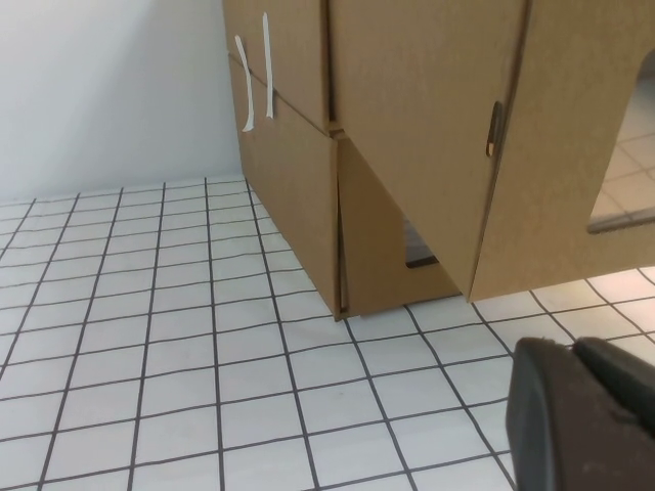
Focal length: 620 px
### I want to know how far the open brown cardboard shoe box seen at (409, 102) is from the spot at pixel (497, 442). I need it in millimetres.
~190 mm

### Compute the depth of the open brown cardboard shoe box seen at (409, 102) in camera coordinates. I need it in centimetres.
~25.6 cm

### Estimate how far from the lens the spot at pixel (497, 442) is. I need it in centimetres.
~33.4 cm

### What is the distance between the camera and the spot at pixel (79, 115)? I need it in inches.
~25.7 in

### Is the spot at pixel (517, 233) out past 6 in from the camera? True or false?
True

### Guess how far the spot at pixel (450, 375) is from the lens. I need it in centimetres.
~38.4 cm

